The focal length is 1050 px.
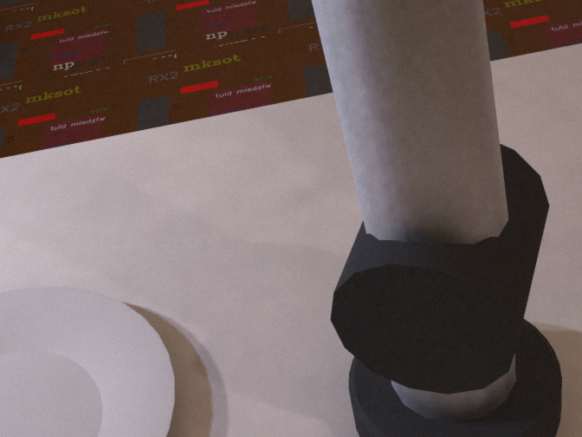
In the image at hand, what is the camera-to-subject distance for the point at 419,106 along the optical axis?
0.475 m

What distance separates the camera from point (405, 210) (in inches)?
20.42

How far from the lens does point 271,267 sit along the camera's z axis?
799mm

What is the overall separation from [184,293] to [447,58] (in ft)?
1.259

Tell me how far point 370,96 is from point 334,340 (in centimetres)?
29.2

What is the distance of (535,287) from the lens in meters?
0.742

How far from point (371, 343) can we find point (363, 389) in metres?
0.090

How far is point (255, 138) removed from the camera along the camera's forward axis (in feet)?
3.034

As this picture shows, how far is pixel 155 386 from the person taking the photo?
0.709m

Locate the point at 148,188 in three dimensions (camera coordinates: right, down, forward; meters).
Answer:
(-0.122, -0.026, 0.895)

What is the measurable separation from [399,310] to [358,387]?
124 millimetres

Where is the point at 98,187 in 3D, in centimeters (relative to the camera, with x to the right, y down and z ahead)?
(-16.8, -2.7, 90.7)

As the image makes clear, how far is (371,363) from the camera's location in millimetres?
584

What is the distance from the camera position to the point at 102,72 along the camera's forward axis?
256.3cm

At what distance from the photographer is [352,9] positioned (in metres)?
0.449

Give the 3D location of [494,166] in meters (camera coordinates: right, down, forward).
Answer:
(0.102, -0.026, 0.524)
